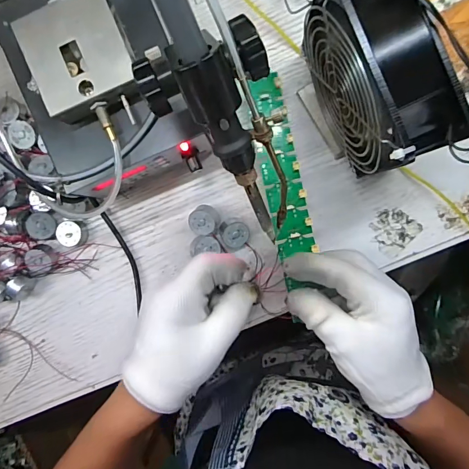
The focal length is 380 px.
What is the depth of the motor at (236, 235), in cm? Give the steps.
Opposite edges: (235, 220), (234, 251)
Real size ≈ 2.7 cm
Size in the image = √((235 - 234)² + (251 - 220)²) = 31 px
Distance = focal length × real size / size in the image = 380 × 2.7 / 31 = 33.1 cm
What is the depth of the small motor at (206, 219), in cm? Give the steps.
Opposite edges: (187, 219), (221, 219)
Real size ≈ 2.9 cm
Size in the image = 221 - 187 = 34 px
Distance = focal length × real size / size in the image = 380 × 2.9 / 34 = 32.4 cm
